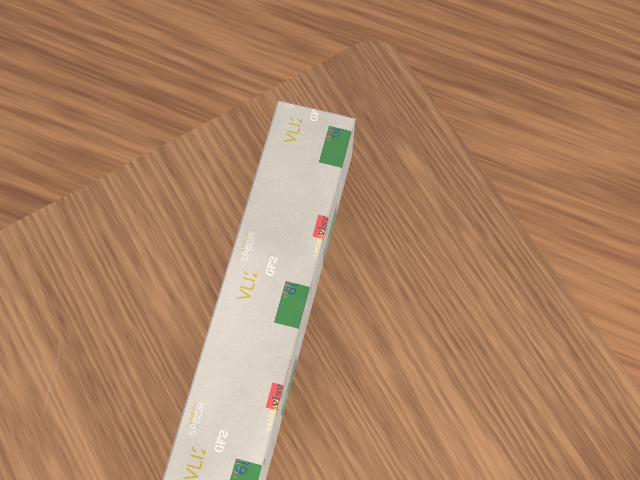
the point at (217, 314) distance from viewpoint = 0.35m
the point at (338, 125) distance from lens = 0.38m
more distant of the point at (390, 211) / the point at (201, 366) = The point at (390, 211)
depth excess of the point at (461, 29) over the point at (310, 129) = 0.07m
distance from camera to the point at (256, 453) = 0.33m
